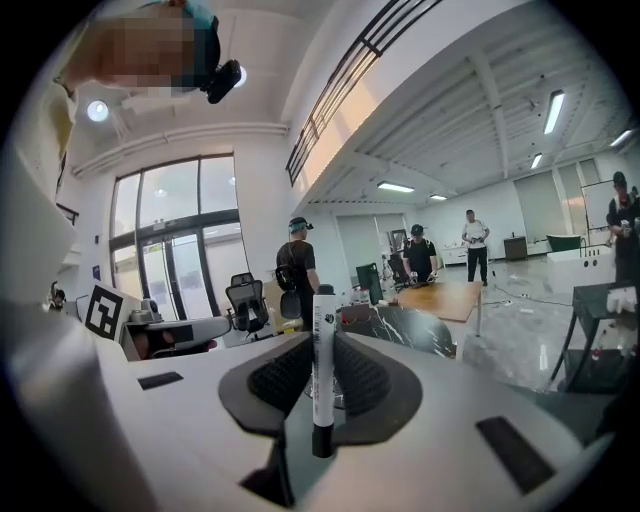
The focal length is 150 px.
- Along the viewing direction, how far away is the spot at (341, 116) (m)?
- 1.445 m.
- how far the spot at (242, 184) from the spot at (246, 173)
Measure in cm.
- 33.8 cm.
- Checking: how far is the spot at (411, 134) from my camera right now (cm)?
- 172.8 cm.
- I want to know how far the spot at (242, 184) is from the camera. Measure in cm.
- 328.2 cm.
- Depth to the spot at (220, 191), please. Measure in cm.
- 327.9 cm.
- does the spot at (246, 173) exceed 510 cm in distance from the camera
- No.
